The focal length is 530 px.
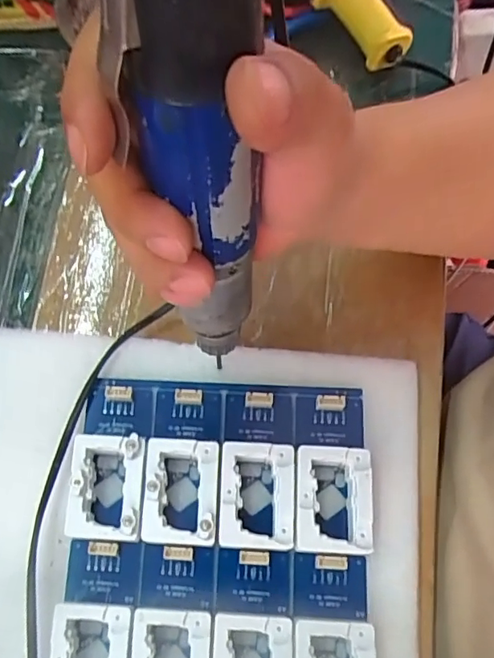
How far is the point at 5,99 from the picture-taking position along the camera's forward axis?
1.391ft

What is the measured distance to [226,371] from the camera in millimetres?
321

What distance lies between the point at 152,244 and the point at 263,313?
16.5 cm

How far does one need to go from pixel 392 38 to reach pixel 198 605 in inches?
15.36

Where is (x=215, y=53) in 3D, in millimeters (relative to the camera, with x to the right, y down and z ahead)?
(-9, -67, 152)

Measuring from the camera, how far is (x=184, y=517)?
0.281 metres

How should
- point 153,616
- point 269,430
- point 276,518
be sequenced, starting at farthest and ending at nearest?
point 269,430
point 276,518
point 153,616

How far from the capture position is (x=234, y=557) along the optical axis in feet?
0.883

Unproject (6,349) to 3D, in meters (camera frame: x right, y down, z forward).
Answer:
(-0.150, 0.014, 0.320)

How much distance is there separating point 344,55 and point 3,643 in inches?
18.01

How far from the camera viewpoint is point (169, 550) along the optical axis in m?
0.264

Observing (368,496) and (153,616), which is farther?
(368,496)

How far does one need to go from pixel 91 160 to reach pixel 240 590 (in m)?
0.216

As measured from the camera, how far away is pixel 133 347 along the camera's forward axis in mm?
324

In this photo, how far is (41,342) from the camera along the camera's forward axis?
32.5 cm

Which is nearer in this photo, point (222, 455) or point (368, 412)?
point (222, 455)

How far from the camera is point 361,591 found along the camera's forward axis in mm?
267

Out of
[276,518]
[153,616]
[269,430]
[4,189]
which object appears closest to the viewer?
[153,616]

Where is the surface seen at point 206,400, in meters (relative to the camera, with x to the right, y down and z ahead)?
(-0.025, 0.044, 0.310)

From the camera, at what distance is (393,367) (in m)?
0.329

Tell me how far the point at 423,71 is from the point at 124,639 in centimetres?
42.6

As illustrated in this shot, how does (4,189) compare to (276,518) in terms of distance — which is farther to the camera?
(4,189)

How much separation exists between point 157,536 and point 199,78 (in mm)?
205
